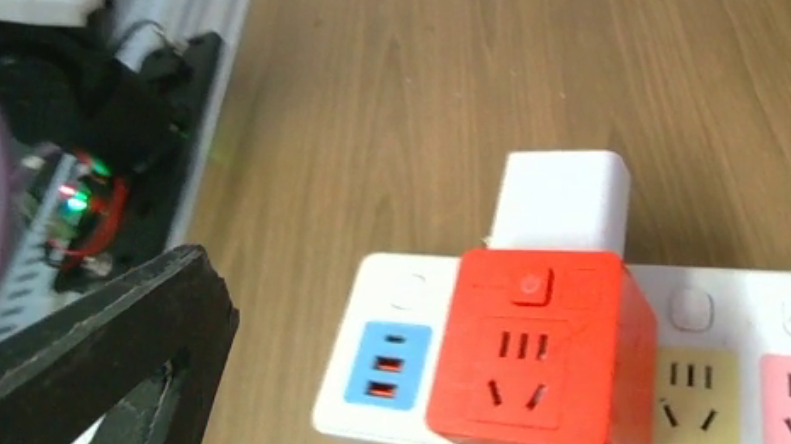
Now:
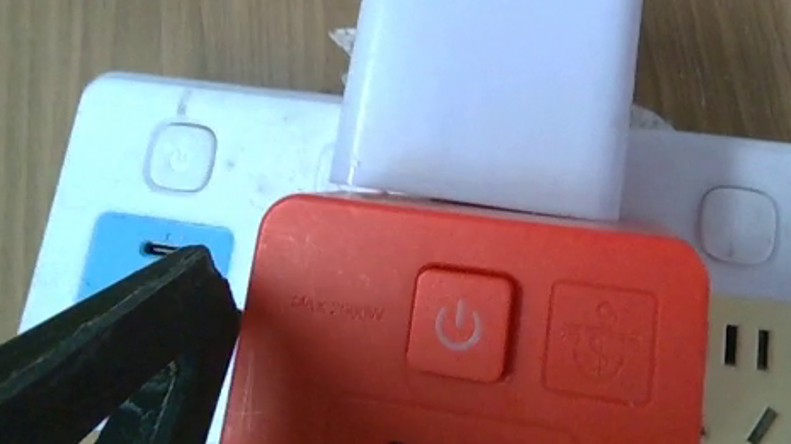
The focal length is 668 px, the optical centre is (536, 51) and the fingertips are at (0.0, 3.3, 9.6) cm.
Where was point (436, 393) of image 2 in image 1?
[520, 311]
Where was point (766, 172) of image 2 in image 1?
[705, 281]
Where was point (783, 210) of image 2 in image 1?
[715, 299]
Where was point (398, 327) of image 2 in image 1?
[507, 289]
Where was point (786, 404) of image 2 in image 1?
[721, 407]
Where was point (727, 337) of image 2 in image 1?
[688, 371]
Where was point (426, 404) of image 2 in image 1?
[516, 316]
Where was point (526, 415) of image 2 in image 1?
[553, 317]
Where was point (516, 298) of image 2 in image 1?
[551, 275]
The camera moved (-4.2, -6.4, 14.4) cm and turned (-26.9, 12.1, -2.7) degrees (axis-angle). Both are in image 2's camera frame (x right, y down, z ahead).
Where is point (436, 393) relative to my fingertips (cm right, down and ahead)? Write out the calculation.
Same point in image 1: (520, 311)
Lens distortion: small
With the camera's turn undone = (520, 311) rotated by (26.9, -12.1, 2.7) degrees = (375, -18)
Shift in y = -18 - 393 = -411 px
Pixels from centre = -18 - 51 = -69 px
Depth = (focal length · move down - pixels from centre · move ahead) / shift = (668 · (-6.4) - (-69) · 14.4) / (-411) = (-4275.2 - (-993.6)) / (-411) = -3281.6 / (-411) = 8.0 cm
Right of the camera = (x - centre x) · depth / focal length = (436 - 536) · 8.0 / 668 = -1.2 cm
Down from the camera = (y - centre y) · depth / focal length = (393 - 51) · 8.0 / 668 = 4.1 cm
From the fingertips = (right, down, depth) - fingertips = (-1.2, 4.1, 8.0) - (0.0, 3.3, 9.6) = (-1.2, 0.8, -1.6) cm
Between the fingers? yes
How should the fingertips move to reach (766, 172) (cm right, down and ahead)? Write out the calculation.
Same point in image 1: (705, 281)
Lens distortion: small
With the camera's turn undone = (705, 281) rotated by (26.9, -12.1, 2.7) degrees = (551, -41)
Shift in x = 551 - 766 = -215 px
Pixels from centre = 551 - 536 = 15 px
Depth = (focal length · move right - pixels from centre · move ahead) / shift = (668 · (-4.2) - 15 · 14.4) / (-215) = (-2805.6 - 216) / (-215) = -3021.6 / (-215) = 14.1 cm
Right of the camera = (x - centre x) · depth / focal length = (766 - 536) · 14.1 / 668 = 4.9 cm
Down from the camera = (y - centre y) · depth / focal length = (172 - 51) · 14.1 / 668 = 2.6 cm
From the fingertips = (right, down, depth) - fingertips = (4.9, 2.6, 14.1) - (0.0, 3.3, 9.6) = (4.9, -0.7, 4.5) cm
Between the fingers? no
